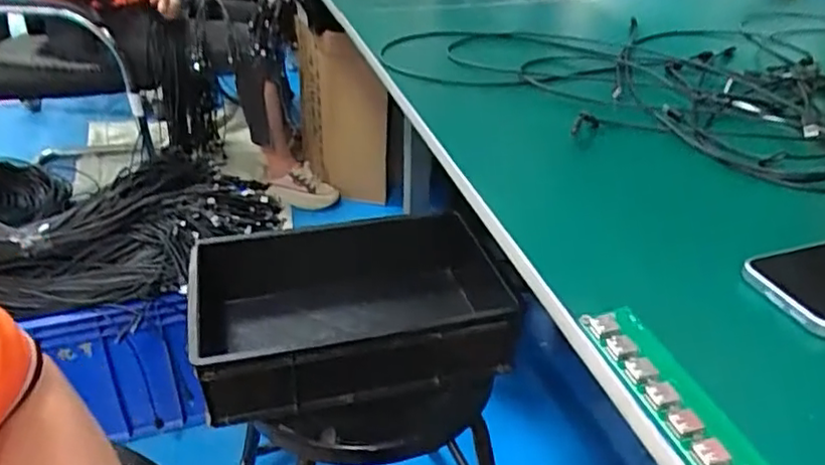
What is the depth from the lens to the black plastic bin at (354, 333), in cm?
82.1
